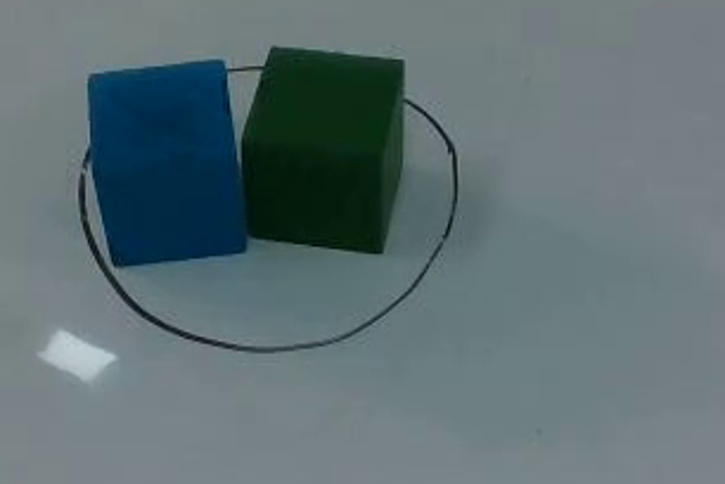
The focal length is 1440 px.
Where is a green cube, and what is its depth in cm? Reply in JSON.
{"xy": [323, 141], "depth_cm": 47.9}
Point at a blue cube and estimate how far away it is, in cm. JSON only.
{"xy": [159, 119], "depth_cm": 49.0}
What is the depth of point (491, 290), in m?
0.502
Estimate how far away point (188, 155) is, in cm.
47.8
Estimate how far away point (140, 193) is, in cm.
48.5
